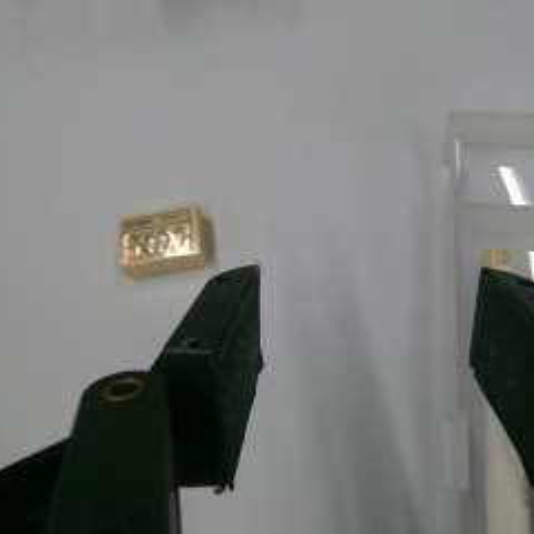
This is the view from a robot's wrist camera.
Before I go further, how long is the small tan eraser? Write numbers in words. three centimetres
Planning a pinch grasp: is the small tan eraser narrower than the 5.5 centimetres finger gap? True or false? true
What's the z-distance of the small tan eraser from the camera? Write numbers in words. nineteen centimetres
